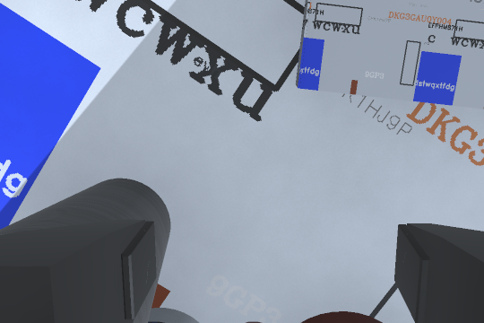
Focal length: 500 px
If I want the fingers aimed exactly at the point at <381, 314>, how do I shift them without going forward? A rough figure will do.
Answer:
right 0.06 m / down 0.10 m
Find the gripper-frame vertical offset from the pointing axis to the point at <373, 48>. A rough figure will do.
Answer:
up 0.05 m
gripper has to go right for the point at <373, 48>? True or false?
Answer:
true
